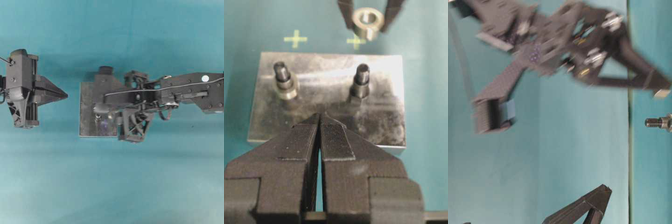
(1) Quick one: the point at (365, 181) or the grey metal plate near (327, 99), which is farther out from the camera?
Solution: That's the grey metal plate near (327, 99).
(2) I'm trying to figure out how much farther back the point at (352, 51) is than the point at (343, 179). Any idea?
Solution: Roughly 26.0cm farther from the camera.
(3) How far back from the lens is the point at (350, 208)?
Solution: Its depth is about 7.1cm.
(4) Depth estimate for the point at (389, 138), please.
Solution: It's 27.4cm away.
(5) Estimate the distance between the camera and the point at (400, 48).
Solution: Maybe 34.1cm.
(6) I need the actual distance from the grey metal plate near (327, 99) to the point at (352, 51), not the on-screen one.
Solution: About 7.9cm, straight-line.
